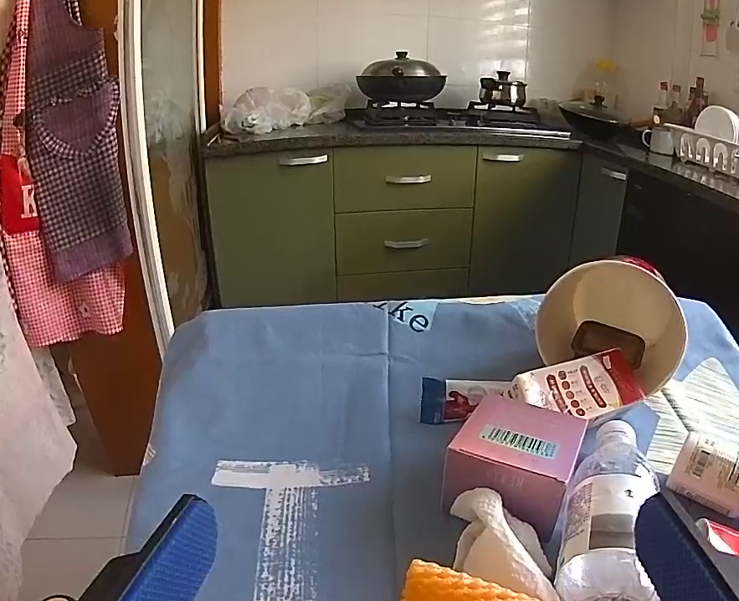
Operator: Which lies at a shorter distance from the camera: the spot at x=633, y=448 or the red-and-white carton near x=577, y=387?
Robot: The spot at x=633, y=448
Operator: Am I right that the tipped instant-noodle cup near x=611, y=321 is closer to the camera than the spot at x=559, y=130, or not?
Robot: Yes
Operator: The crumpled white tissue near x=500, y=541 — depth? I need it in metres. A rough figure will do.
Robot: 0.25 metres
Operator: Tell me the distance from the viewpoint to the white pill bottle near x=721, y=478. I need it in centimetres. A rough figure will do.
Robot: 28 centimetres
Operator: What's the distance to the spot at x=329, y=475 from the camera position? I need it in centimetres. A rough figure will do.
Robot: 36 centimetres
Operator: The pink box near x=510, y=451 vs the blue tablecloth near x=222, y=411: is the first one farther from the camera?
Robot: No
